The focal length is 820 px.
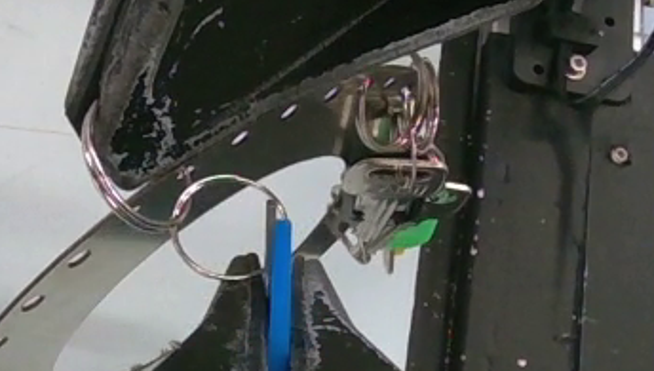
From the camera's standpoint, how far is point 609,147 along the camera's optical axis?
0.46 metres

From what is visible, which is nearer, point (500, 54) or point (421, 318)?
point (421, 318)

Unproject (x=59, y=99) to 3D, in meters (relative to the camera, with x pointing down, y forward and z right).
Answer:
(-0.046, 0.433, -0.144)

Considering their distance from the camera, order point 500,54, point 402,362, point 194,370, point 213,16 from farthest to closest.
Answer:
point 500,54 > point 402,362 > point 213,16 > point 194,370

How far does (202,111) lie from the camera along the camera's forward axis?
0.13 metres

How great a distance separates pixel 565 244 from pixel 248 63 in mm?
346

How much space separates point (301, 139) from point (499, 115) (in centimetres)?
30.8

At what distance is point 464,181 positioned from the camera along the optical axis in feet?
1.49

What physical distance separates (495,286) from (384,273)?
57mm

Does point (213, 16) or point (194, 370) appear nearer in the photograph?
point (194, 370)

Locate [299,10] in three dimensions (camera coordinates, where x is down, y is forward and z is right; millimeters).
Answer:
(-27, 127, -4)

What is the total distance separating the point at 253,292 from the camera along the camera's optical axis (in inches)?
4.86

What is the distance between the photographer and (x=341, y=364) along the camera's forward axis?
0.10m

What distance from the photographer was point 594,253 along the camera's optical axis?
441 millimetres

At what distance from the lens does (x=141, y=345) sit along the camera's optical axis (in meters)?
0.40

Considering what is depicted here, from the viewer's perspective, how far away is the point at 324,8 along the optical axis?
0.426ft

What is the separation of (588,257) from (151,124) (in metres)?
0.36

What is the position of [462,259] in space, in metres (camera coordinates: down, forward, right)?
(0.039, 0.435, 0.071)

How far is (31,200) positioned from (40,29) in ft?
0.32

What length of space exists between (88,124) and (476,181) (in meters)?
0.34

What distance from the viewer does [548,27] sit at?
1.534 ft

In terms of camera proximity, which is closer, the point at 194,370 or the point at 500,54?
the point at 194,370

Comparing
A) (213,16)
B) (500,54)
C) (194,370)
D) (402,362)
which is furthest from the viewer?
(500,54)
